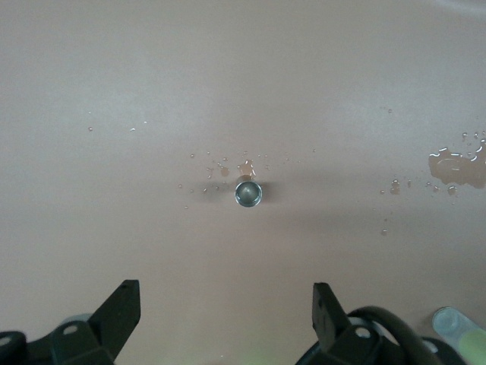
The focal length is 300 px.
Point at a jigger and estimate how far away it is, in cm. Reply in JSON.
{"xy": [248, 193], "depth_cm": 52.4}
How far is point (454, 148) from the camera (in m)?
0.637
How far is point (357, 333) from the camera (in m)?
0.104
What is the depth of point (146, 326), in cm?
67.6
